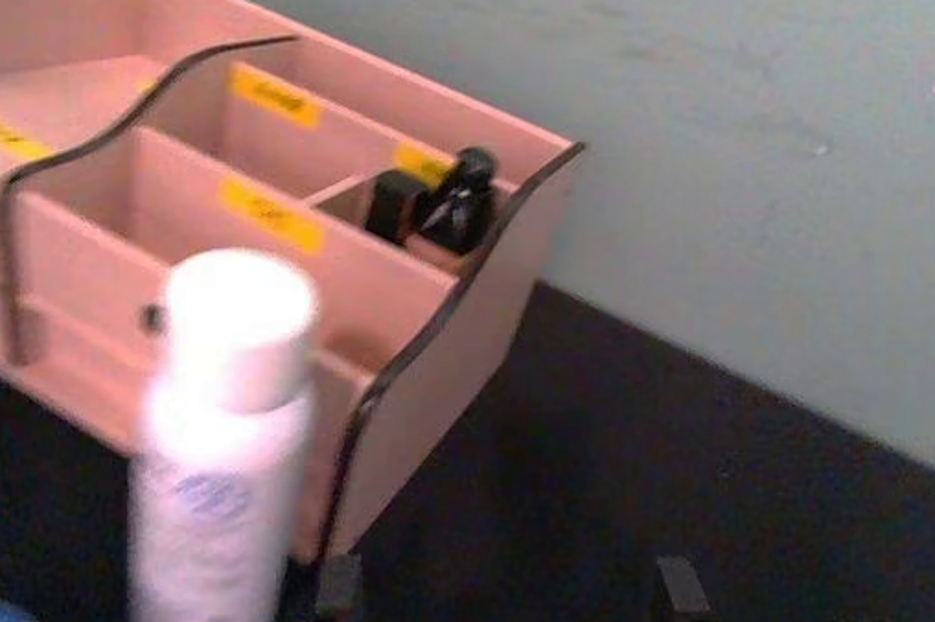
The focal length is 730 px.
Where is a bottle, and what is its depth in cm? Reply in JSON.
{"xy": [216, 477], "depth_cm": 17.7}
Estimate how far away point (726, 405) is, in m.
0.46
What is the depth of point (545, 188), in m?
0.31
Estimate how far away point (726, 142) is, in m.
0.44
